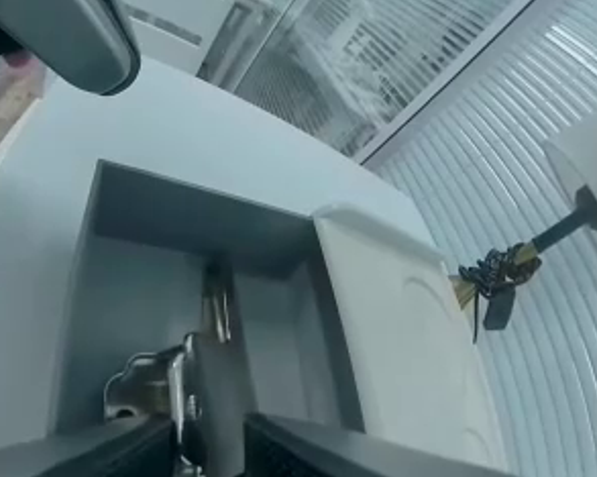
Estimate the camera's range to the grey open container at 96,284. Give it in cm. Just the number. 13
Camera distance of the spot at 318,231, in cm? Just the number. 17
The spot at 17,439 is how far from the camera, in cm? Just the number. 7
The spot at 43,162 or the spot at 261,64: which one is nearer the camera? spot at 43,162
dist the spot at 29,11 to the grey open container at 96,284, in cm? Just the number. 12
